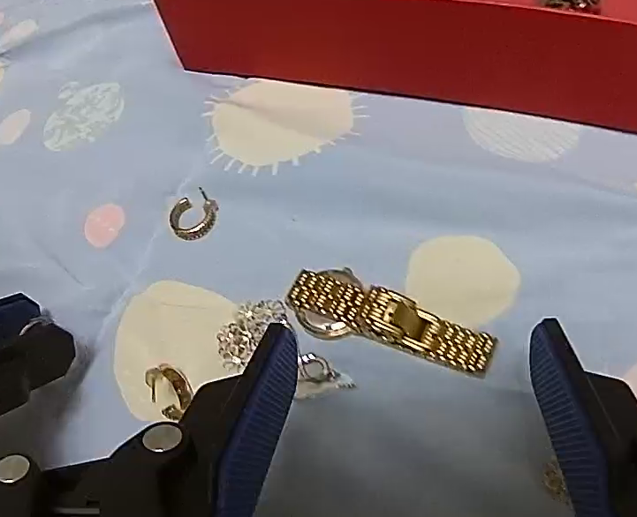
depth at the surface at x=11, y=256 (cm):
21.3
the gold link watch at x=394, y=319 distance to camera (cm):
15.3
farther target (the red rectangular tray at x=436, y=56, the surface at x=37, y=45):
surface at x=37, y=45
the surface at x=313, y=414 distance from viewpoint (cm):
15.1
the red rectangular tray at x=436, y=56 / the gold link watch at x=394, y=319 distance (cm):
9.8
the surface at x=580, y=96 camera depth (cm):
17.1
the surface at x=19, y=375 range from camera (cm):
14.1
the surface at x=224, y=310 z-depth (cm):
17.5
